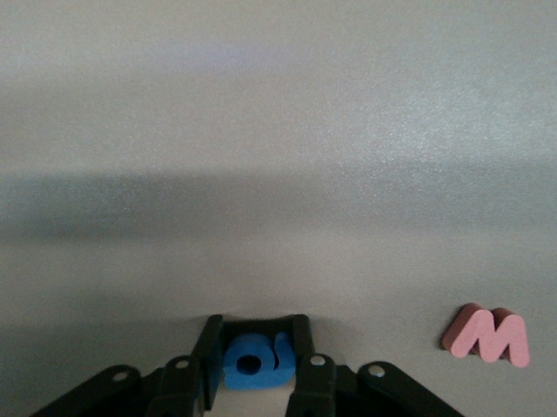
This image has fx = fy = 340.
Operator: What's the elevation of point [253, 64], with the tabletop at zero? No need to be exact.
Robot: It's 0 mm up.
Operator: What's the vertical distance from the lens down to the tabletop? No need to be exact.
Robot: The camera is at 150 mm.
